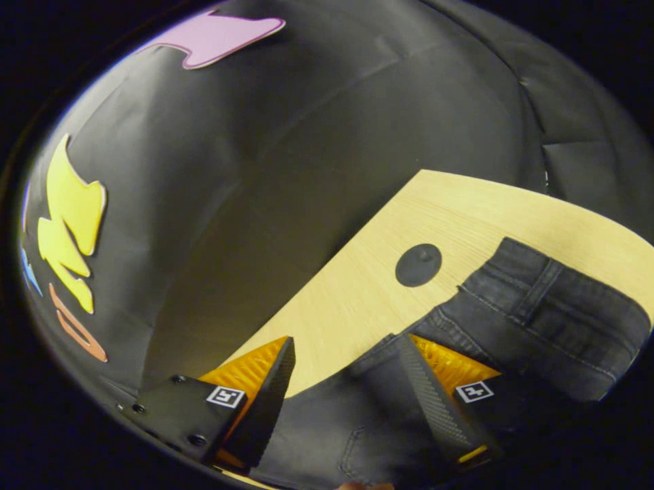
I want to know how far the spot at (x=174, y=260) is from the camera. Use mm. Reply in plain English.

The z-distance from the camera to the spot at (x=174, y=260) is 272 mm.

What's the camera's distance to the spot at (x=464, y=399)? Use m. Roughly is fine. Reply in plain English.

Measured from the camera, the spot at (x=464, y=399) is 0.05 m away.

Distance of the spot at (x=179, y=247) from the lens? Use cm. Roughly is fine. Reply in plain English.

The spot at (x=179, y=247) sits 27 cm from the camera.

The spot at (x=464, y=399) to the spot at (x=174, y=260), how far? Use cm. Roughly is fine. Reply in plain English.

Measured in 3D, the distance from the spot at (x=464, y=399) to the spot at (x=174, y=260) is 36 cm.

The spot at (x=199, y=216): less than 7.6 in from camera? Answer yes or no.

No

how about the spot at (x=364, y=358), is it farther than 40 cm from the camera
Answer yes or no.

No

